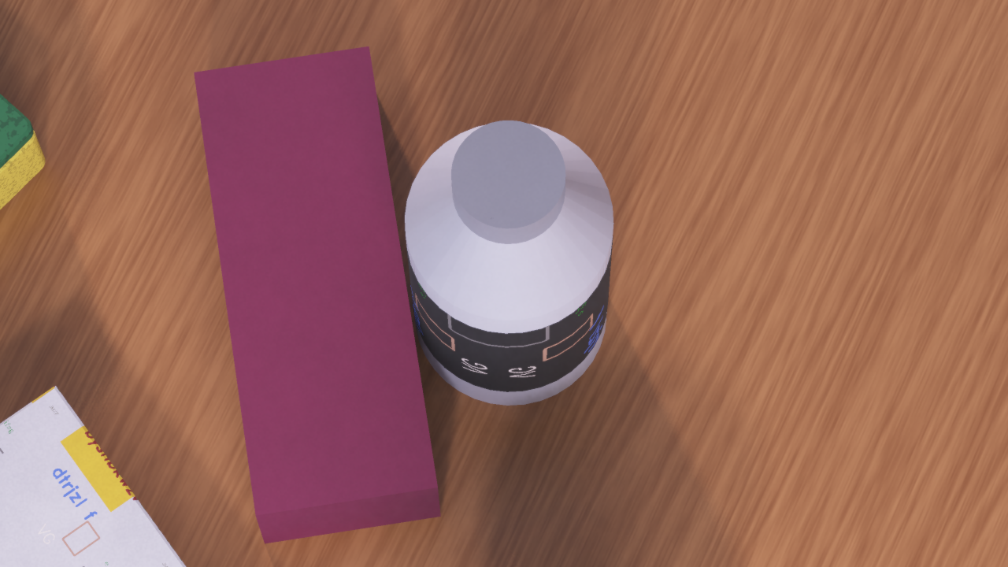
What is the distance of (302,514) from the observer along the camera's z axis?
0.979 m

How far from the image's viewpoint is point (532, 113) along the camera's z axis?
1.044 m

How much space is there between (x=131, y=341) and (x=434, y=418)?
92mm

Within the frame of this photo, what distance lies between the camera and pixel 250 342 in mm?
987

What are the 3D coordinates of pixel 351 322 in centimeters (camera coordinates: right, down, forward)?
(-4.3, 1.1, 98.8)

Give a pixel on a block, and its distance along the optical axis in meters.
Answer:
(316, 296), 0.991 meters

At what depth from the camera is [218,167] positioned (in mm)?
1003

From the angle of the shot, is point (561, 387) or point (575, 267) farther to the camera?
point (561, 387)

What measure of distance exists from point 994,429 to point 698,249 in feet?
0.335

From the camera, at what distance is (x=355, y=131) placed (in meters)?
1.006

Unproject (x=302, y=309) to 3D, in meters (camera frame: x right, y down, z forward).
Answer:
(-0.057, 0.008, 0.990)

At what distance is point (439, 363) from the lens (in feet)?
3.302

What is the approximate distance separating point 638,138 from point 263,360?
0.455ft

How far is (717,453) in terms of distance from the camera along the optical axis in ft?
3.321

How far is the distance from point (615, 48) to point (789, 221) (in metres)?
0.075

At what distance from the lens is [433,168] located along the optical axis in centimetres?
94.0

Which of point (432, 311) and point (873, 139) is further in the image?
point (873, 139)
